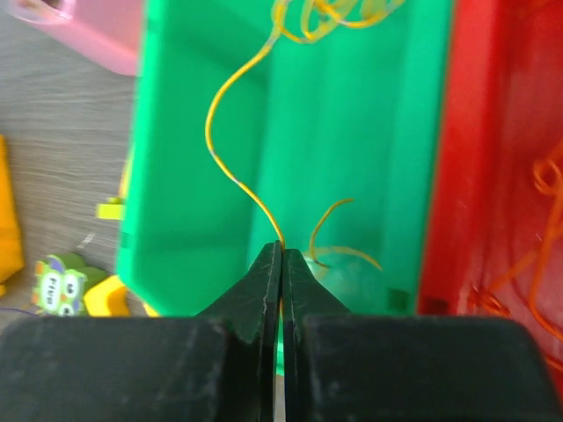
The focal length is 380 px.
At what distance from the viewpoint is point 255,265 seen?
12.0 centimetres

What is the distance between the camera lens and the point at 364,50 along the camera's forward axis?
0.604 ft

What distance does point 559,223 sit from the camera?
142mm

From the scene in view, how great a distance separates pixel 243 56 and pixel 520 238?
14.9cm

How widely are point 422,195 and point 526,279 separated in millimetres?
83

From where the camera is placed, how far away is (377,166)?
180 mm

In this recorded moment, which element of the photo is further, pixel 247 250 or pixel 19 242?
pixel 19 242

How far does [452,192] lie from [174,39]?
0.126 m

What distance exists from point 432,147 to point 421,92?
0.015 metres

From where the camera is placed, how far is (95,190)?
305mm

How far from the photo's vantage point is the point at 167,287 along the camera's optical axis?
0.170 metres

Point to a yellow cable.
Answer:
(229, 173)

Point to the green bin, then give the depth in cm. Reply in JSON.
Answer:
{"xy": [204, 158], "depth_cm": 17.9}

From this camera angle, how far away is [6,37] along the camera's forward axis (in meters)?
0.401

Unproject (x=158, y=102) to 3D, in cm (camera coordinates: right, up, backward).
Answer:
(-5.0, 4.4, -15.6)

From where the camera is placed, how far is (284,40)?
8.19 inches

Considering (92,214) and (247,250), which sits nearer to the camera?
(247,250)

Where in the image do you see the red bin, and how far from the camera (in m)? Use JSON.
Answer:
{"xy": [477, 132], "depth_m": 0.091}

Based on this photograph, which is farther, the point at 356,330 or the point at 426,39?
the point at 426,39

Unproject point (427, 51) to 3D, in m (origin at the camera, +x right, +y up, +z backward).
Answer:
(0.038, 0.042, -0.098)
